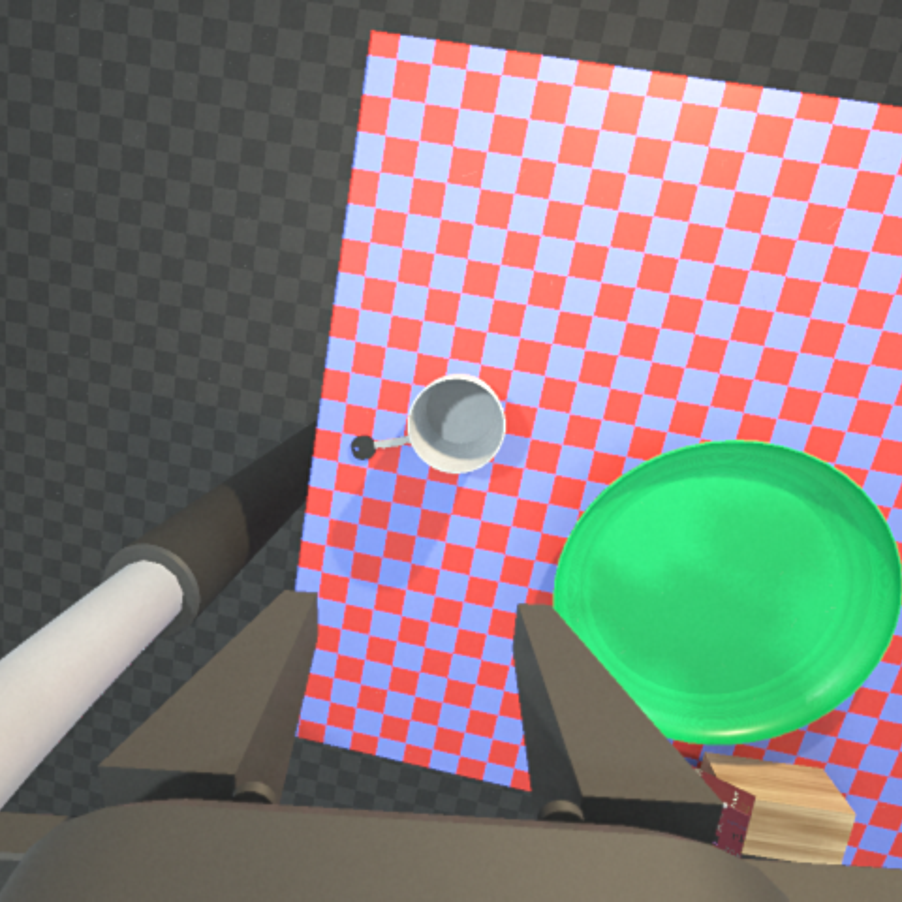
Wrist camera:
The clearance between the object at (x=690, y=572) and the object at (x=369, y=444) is 14.1 centimeters.
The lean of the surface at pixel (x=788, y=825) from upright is 90 deg.
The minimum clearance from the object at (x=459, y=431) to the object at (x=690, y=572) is 8.9 centimeters.
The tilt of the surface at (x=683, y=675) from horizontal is 0 deg.
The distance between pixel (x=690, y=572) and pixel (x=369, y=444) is 27.6 centimeters.
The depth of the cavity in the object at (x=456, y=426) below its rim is 6.8 centimeters.
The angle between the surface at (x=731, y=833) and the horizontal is 31 deg.
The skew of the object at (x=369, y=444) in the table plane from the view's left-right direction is 10 deg.
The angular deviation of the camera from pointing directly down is 13 deg.
